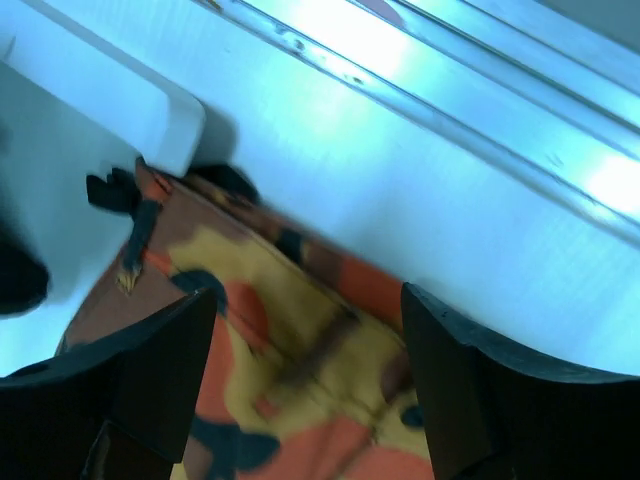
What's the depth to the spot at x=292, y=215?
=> 178 mm
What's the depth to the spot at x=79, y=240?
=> 214 mm
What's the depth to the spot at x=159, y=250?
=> 181 mm
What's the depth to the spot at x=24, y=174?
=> 212 mm
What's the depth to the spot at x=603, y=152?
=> 143 mm
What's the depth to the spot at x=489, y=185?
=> 154 mm
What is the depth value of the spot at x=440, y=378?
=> 101 mm
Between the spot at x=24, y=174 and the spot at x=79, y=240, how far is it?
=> 46 mm
